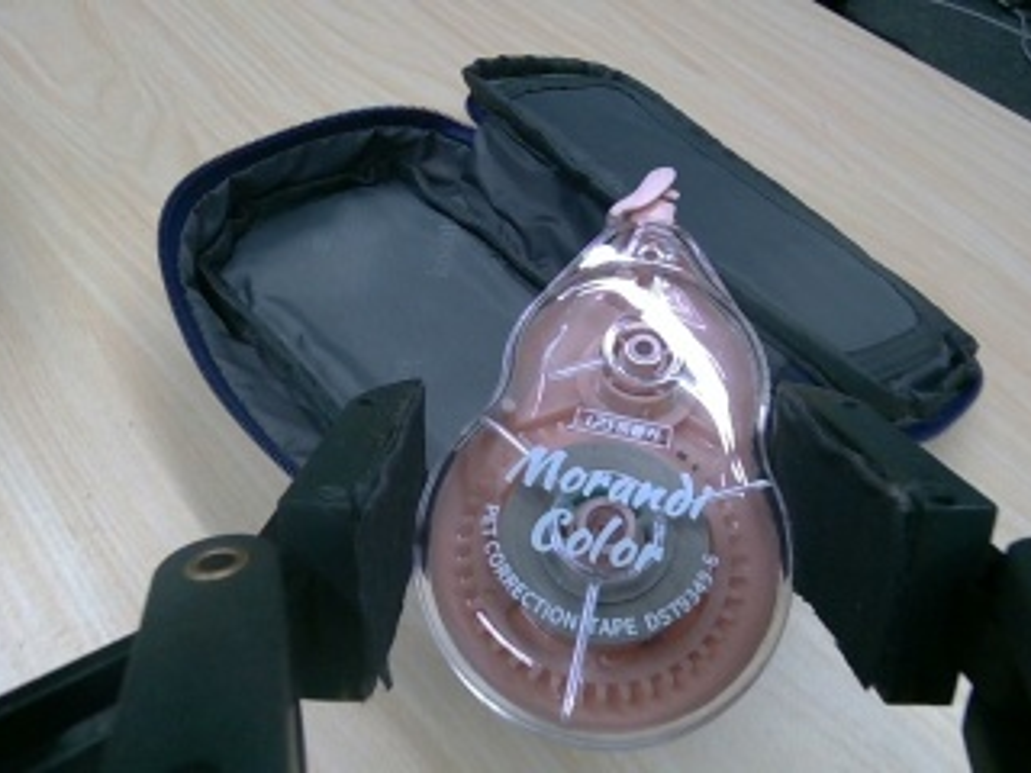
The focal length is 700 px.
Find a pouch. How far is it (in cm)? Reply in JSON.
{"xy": [368, 236], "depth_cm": 26.9}
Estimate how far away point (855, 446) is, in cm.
8.1
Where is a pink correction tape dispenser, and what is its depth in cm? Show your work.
Position in the image: (607, 578)
Edge pixels: (432, 482), (762, 443)
Span in pixels = √((762 − 432)² + (482 − 443)²) = 332 px
Real span ≈ 4.3 cm
Depth = focal length × real span ÷ span in pixels = 700 × 4.3 ÷ 332 = 9.1 cm
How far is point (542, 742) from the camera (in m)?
0.19
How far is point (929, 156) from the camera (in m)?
0.34
